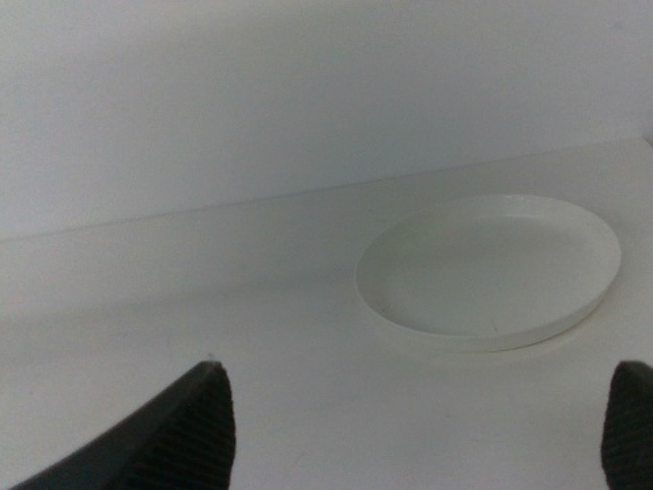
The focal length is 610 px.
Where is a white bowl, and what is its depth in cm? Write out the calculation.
Position in the image: (487, 267)
Opposite edges: (355, 273), (618, 273)
Size in pixels = 618 - 355 = 263 px
Real size ≈ 18.1 cm
Depth = focal length · real size / size in pixels = 610 · 18.1 / 263 = 42.0 cm
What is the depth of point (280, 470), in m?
0.33
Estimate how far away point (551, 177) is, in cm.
56.9
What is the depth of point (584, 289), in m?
0.41
